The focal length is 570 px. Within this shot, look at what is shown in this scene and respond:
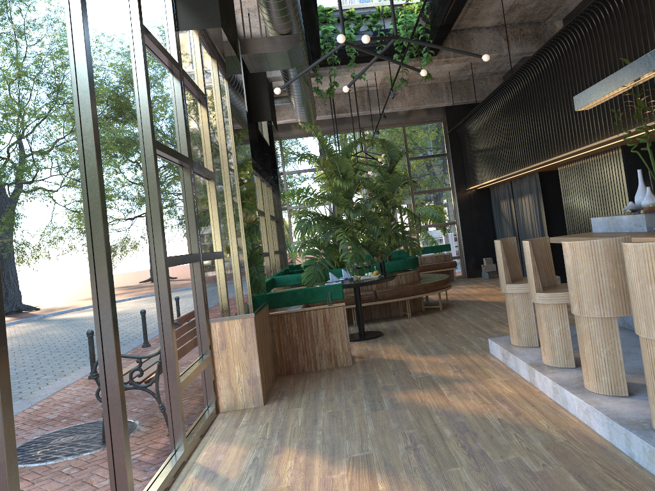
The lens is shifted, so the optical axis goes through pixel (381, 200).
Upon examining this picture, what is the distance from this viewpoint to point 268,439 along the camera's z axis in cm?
394

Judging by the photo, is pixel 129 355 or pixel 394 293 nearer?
pixel 129 355

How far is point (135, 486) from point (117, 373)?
0.69 metres

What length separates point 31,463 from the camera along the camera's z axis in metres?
2.08

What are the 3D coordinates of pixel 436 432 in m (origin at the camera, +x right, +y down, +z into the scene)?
(0.36, 1.50, 3.67)

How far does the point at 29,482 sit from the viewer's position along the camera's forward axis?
206 centimetres

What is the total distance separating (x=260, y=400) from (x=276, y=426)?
0.62m

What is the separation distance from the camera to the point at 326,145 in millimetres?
9776

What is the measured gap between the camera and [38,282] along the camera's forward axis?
7.47 feet

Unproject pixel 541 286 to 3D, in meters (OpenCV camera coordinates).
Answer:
(1.24, 0.66, 4.39)

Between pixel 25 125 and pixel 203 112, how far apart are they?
8.58ft

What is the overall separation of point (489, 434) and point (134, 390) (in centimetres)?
211

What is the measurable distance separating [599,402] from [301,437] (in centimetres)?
196

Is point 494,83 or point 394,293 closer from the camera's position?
point 394,293

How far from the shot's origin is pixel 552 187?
1020 cm

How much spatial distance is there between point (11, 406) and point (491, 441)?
8.34ft

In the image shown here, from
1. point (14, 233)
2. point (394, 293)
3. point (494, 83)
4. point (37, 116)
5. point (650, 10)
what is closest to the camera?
point (14, 233)

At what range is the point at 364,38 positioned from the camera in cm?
384

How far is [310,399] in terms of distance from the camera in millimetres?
4803

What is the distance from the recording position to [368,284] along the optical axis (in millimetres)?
6937

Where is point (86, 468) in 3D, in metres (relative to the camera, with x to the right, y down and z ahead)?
(-1.29, 1.18, 2.49)

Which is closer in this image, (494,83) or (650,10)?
(650,10)

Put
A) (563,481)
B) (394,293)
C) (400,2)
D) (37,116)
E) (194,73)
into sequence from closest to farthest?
(37,116) → (563,481) → (194,73) → (394,293) → (400,2)
